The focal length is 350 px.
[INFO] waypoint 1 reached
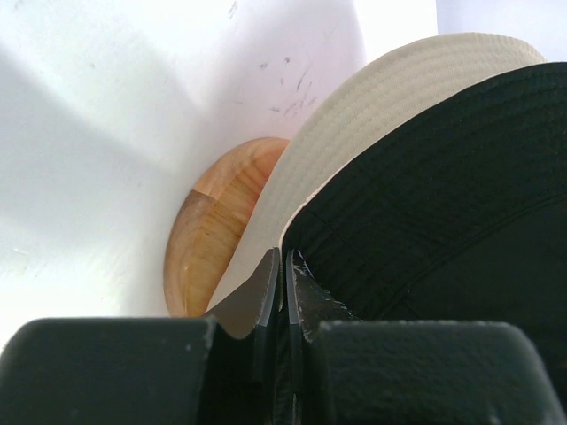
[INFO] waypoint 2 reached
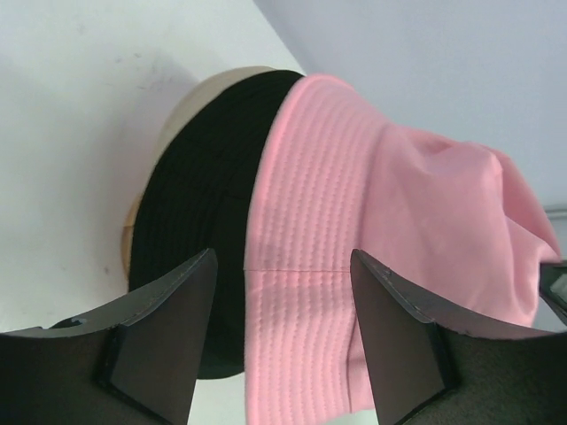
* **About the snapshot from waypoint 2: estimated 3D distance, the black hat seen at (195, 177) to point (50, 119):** 0.13 m
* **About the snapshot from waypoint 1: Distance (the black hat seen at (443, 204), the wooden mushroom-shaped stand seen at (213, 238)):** 0.11 m
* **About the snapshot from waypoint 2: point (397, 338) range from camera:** 0.09 m
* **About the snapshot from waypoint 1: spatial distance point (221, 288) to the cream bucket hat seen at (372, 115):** 0.11 m
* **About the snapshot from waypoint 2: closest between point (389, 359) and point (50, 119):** point (389, 359)
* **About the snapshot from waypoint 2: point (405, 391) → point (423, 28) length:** 0.57 m
